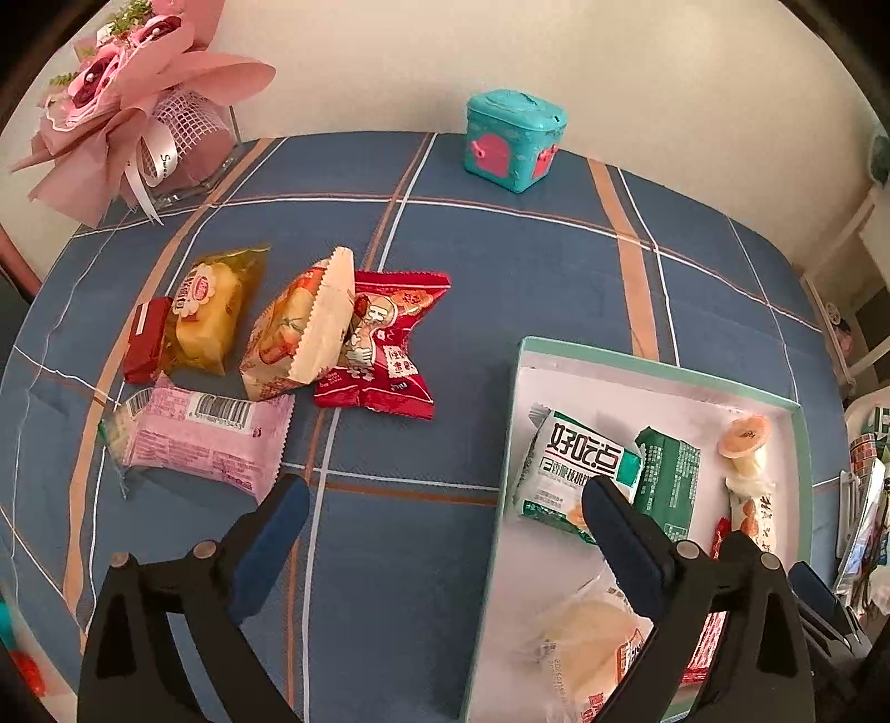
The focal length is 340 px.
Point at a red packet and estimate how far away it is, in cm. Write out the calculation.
Position in the image: (375, 375)
Edges: (372, 410), (391, 272)
Size in the image = √((391 - 372)² + (410 - 272)²) = 139 px
True size ≈ 7.4 cm
Distance from the camera = focal length × true size / size in the image = 340 × 7.4 / 139 = 18.1 cm
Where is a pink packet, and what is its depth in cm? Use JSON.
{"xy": [230, 440], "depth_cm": 14.8}
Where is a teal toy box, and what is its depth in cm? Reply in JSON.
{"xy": [514, 131], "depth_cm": 22.4}
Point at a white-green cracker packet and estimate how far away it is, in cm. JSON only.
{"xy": [567, 452], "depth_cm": 16.0}
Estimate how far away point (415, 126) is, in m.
0.327
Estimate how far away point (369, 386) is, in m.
0.182
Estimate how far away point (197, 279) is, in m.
0.176
